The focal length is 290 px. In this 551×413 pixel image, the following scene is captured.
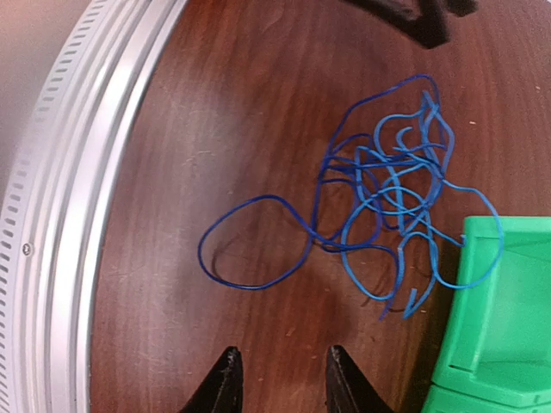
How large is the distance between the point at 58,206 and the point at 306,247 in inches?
7.90

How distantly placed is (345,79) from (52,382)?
0.36m

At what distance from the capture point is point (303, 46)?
226 mm

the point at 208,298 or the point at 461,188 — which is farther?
the point at 461,188

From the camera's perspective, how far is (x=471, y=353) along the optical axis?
0.474 feet

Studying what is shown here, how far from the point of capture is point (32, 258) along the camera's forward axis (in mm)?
183

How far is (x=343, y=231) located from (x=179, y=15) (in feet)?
0.81

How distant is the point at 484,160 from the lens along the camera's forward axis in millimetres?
215

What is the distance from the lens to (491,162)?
215 millimetres

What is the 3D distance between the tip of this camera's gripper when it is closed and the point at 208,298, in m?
0.11

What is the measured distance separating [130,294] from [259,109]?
0.17 m

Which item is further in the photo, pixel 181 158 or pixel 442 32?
pixel 181 158

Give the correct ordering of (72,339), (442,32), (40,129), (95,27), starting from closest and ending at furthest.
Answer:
(442,32)
(72,339)
(40,129)
(95,27)

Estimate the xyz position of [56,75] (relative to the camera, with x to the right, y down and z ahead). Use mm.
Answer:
(-225, -130, 214)

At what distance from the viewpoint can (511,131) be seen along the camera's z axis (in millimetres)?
223

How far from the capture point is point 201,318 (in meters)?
0.18

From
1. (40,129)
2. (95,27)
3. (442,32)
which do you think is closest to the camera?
(442,32)

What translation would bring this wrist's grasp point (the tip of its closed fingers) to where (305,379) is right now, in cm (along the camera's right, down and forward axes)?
(1.6, 6.7, 8.7)

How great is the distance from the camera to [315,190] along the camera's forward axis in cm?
20.4

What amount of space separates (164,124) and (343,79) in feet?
0.49

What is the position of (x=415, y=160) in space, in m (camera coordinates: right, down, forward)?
(0.105, -0.034, 0.208)

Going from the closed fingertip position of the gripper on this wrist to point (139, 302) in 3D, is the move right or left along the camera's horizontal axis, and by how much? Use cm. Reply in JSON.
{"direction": "left", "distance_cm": 10.2}

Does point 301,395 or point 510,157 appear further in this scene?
point 510,157

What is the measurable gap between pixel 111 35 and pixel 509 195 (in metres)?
0.41

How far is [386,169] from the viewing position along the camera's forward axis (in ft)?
0.68

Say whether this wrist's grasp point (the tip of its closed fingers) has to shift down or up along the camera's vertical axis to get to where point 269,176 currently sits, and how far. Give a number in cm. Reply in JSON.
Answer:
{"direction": "up", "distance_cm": 7.4}

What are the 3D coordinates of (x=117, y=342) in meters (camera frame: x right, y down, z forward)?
(-0.121, 0.102, 0.178)
